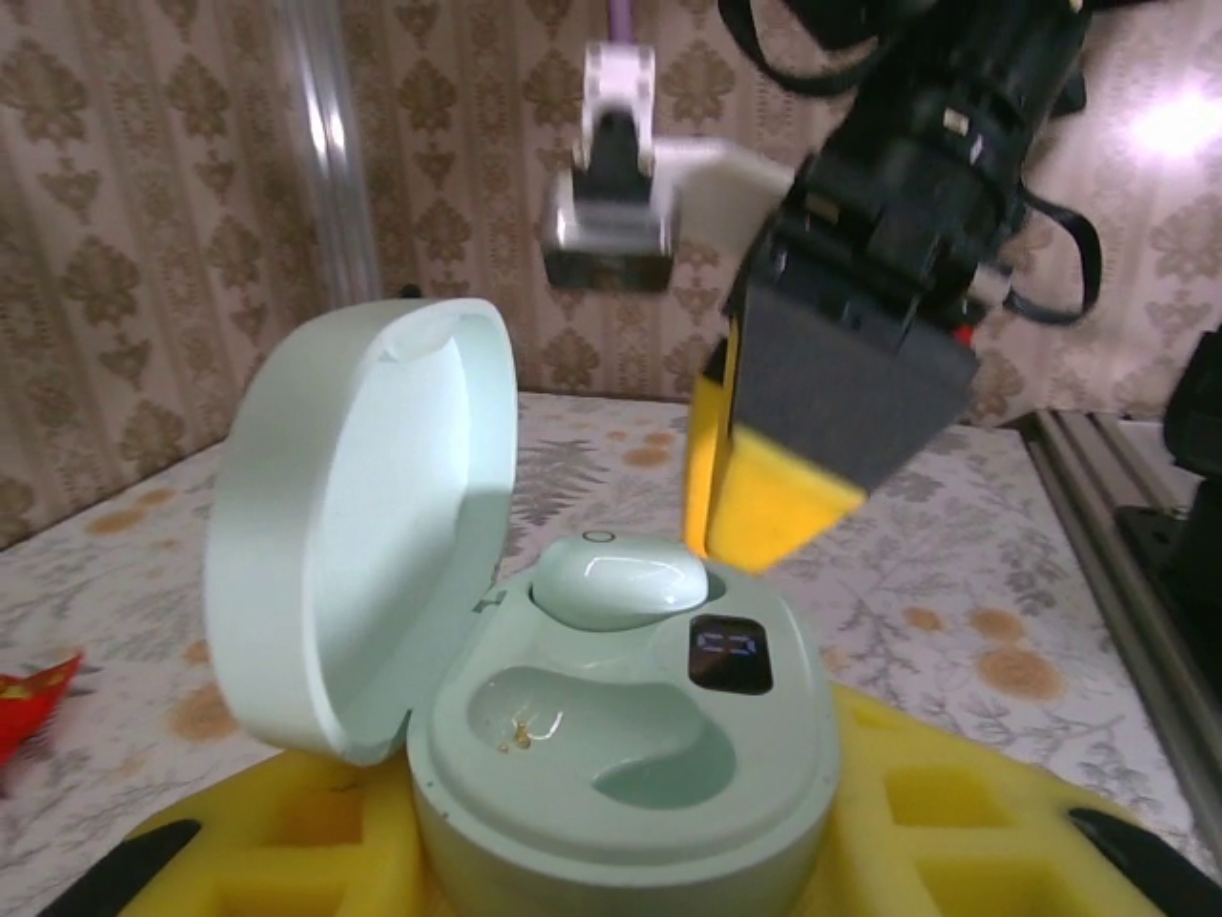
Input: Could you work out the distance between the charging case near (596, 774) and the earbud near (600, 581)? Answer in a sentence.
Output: The charging case near (596, 774) and the earbud near (600, 581) sit about 2.5cm from each other.
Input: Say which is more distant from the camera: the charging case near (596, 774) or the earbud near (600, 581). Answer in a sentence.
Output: When the charging case near (596, 774) and the earbud near (600, 581) are compared by camera distance, the farther is the earbud.
